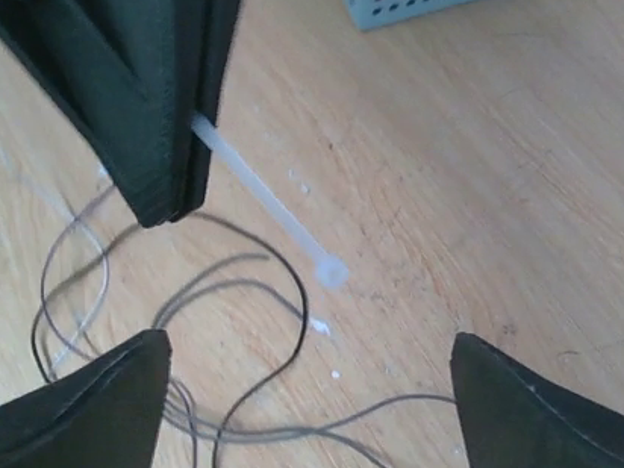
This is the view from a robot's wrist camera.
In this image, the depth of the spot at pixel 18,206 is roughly 17.6 inches.
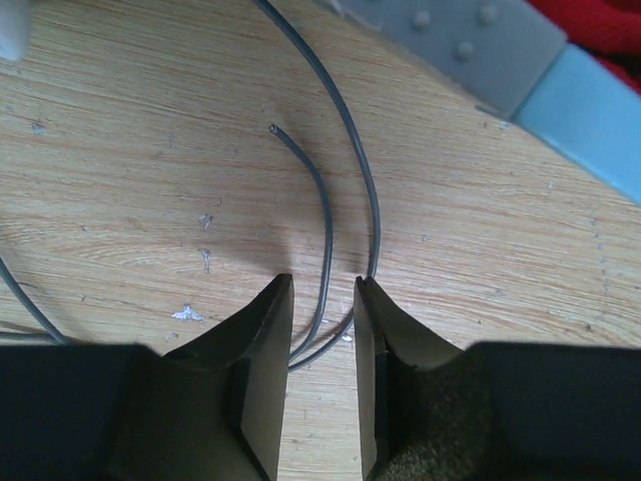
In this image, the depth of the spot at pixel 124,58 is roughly 4.6 inches.
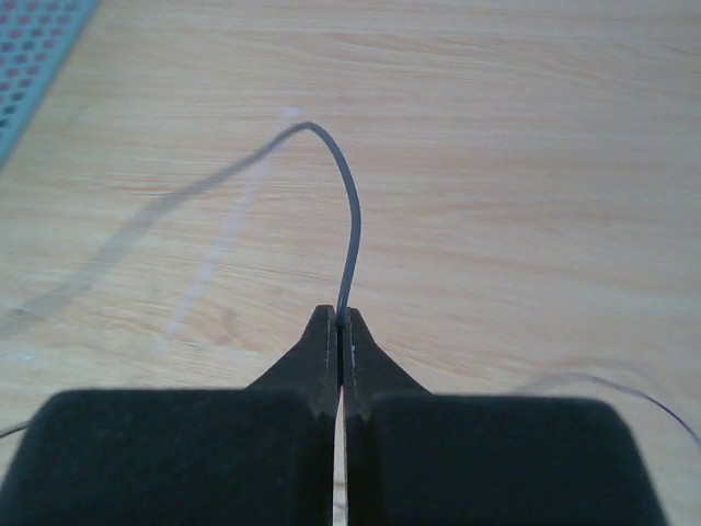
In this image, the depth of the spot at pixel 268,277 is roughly 14.2 inches.
